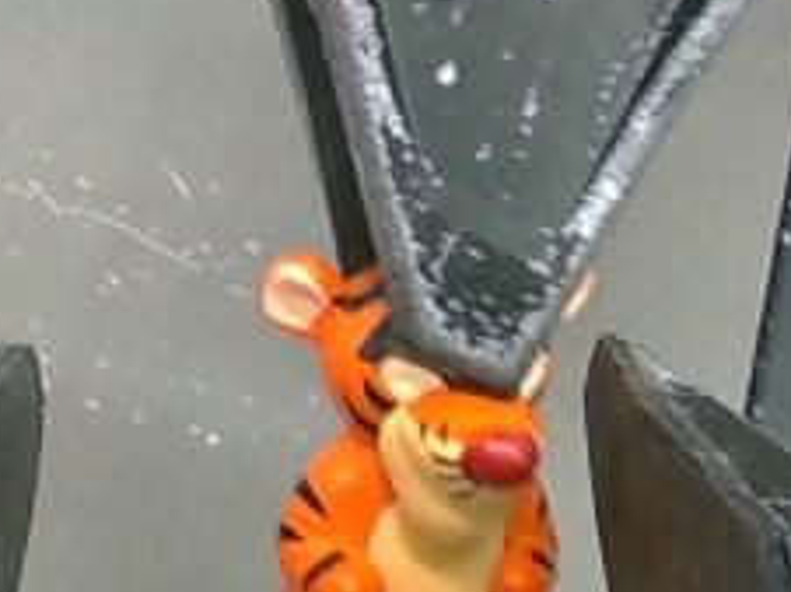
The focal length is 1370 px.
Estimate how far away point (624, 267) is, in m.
0.377
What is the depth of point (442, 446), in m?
0.122
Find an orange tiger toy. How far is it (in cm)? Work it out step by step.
Position in the image: (414, 530)
Opposite edges: (287, 506), (539, 492)
Span in pixels = √((539 - 287)² + (506 - 492)²) = 252 px
Actual span ≈ 2.5 cm
Depth = focal length · actual span / span in pixels = 1370 · 2.5 / 252 = 13.6 cm
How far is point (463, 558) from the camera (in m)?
0.132
